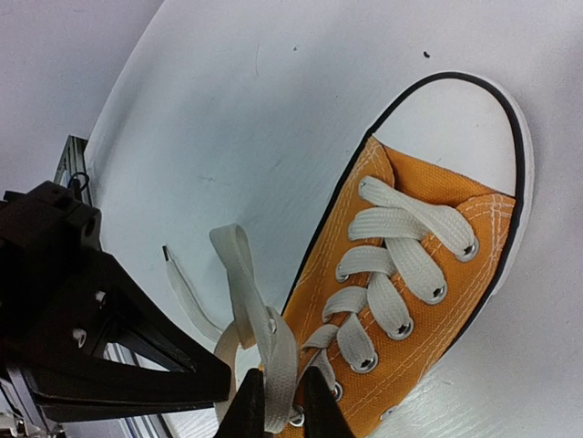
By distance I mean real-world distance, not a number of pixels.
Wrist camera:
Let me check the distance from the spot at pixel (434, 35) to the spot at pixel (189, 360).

The distance separating the spot at pixel (434, 35) and the spot at pixel (189, 360) is roughly 20.8 cm.

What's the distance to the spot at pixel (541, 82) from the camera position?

The spot at pixel (541, 82) is at a depth of 10.7 cm.

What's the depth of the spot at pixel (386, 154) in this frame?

The camera is separated from the spot at pixel (386, 154) by 11.7 cm.

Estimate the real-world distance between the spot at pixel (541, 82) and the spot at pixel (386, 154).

The segment joining the spot at pixel (541, 82) and the spot at pixel (386, 154) has a length of 9.6 cm.

